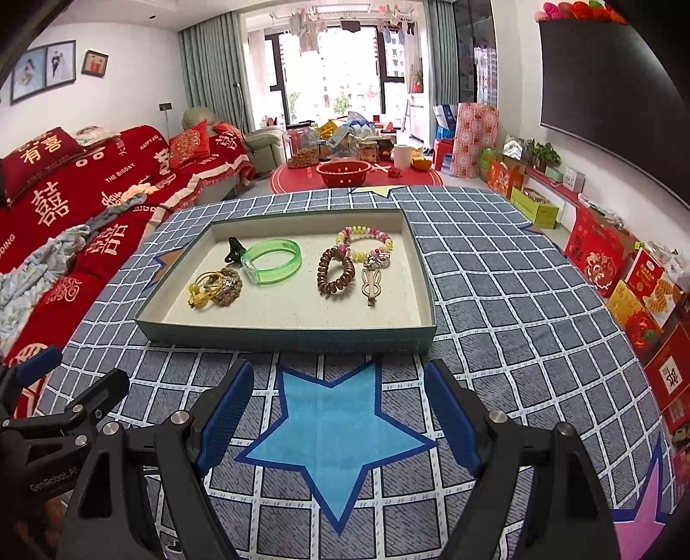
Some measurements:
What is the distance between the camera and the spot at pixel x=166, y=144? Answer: 169.9 centimetres
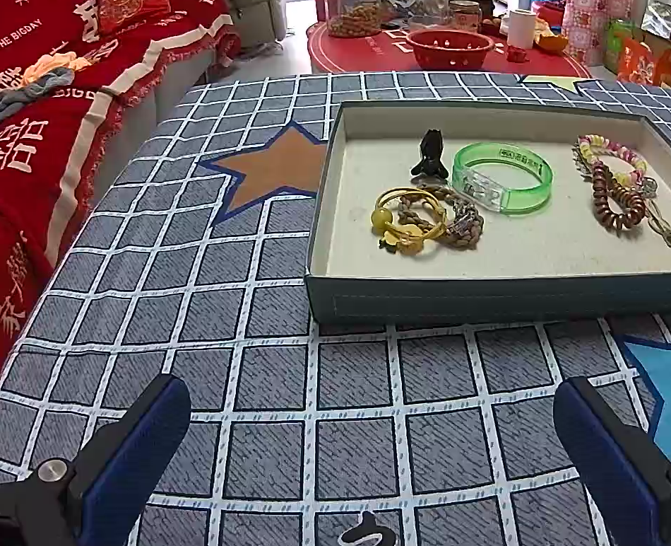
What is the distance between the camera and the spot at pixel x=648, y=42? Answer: 170.9 centimetres
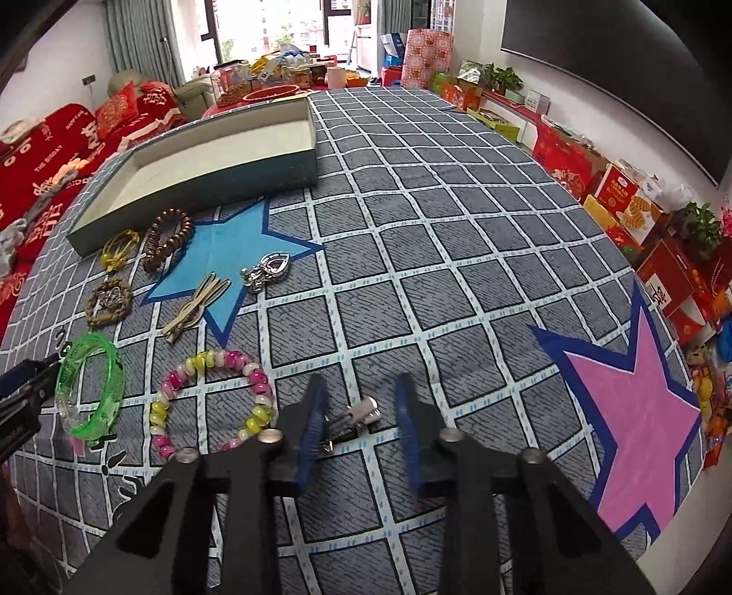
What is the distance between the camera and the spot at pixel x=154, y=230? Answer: 17.7 centimetres
